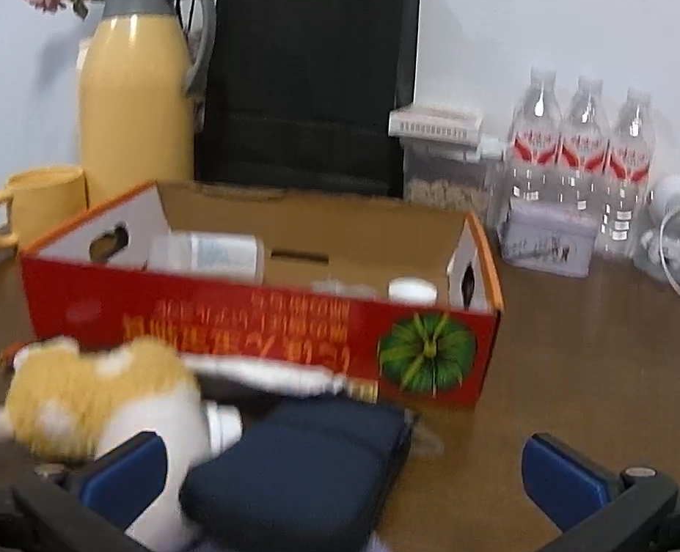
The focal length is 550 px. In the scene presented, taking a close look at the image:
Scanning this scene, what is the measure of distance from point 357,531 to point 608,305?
1.409ft

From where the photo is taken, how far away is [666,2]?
54.3 centimetres

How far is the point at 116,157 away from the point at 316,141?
0.23 meters

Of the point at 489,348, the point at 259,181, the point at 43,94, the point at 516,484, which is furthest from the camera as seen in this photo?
the point at 43,94

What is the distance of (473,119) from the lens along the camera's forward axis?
599mm

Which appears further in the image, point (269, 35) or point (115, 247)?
point (269, 35)

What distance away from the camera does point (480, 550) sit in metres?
0.22

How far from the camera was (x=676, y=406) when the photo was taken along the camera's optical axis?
0.34m

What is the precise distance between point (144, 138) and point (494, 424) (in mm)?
457

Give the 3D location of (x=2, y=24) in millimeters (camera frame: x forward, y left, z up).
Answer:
(844, 664, 508)

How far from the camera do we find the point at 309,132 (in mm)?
636

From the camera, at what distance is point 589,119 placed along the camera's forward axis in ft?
2.00

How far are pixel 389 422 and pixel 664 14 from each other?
25.11 inches

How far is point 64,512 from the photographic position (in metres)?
0.07

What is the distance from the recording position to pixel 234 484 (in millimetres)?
178

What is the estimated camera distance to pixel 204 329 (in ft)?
1.09

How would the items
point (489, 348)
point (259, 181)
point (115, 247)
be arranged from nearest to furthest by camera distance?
1. point (489, 348)
2. point (115, 247)
3. point (259, 181)

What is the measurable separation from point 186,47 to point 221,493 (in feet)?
1.77

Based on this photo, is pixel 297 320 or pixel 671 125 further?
pixel 671 125

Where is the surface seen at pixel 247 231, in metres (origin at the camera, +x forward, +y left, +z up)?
(0.543, 0.093, 0.045)

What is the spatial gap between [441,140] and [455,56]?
0.598 ft

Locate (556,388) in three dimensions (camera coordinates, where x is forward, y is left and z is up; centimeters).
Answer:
(35.8, -15.3, -7.8)

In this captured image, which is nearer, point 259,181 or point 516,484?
point 516,484
